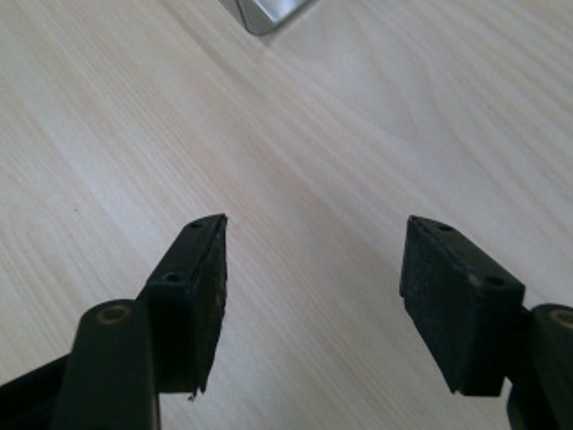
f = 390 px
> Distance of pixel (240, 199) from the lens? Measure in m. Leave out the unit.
0.182
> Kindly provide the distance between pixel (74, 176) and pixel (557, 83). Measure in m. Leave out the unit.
0.230
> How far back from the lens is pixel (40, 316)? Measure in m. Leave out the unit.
0.185
